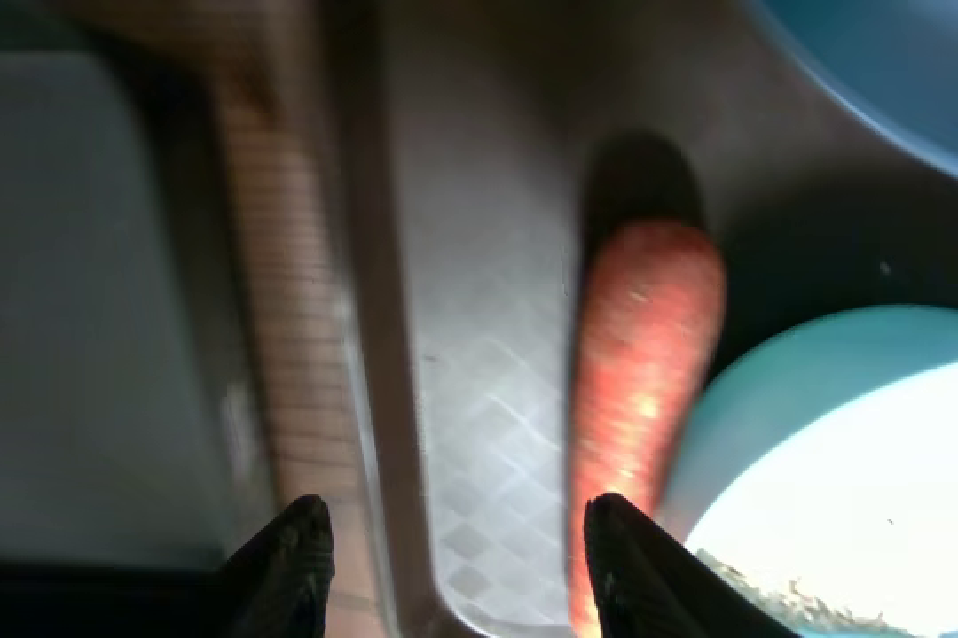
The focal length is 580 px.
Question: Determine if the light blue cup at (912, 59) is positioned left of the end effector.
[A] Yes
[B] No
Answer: B

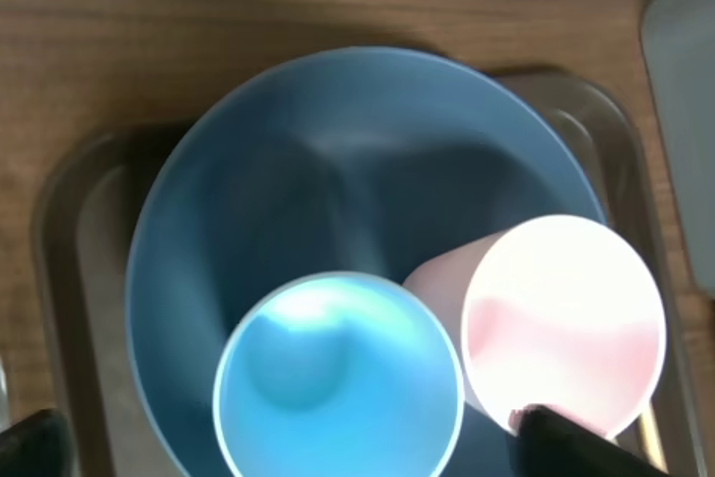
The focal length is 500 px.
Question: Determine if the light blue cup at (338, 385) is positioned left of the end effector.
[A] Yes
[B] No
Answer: B

